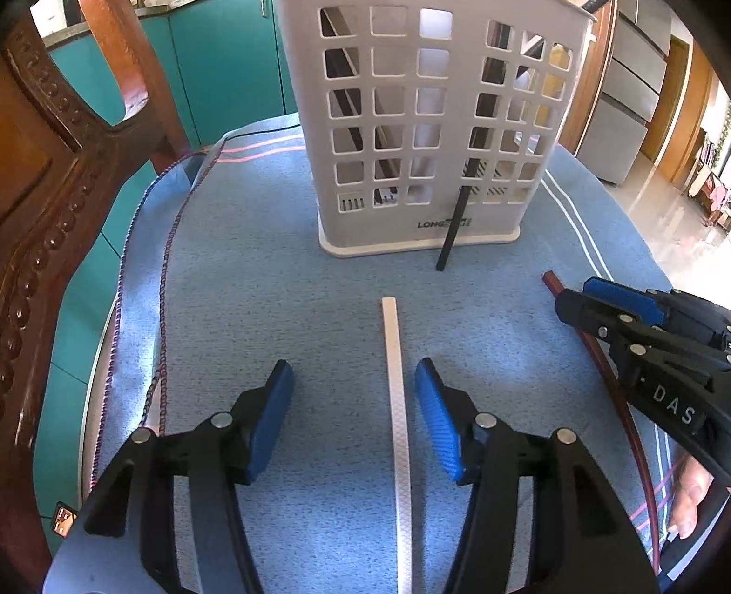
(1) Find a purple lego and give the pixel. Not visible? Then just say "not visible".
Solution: not visible
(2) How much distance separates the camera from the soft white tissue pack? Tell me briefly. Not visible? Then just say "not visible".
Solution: not visible
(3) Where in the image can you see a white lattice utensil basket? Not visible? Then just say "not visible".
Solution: x=429, y=134
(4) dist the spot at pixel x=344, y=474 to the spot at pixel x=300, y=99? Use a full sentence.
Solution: The distance of the spot at pixel x=344, y=474 from the spot at pixel x=300, y=99 is about 15.2 centimetres.
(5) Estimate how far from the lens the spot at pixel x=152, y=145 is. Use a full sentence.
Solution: The spot at pixel x=152, y=145 appears at a camera distance of 14.6 centimetres.
